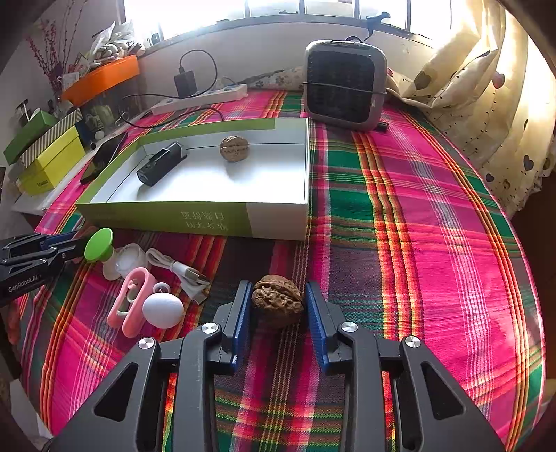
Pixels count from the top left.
Q1. Suppose a robot drags the pink clip a little to the right. Relative to the image, is that away from the centre or toward the centre?
A1. toward the centre

Q2. If the pink clip were nudged away from the picture's centre line, which way would it travel, right or left?
A2. left

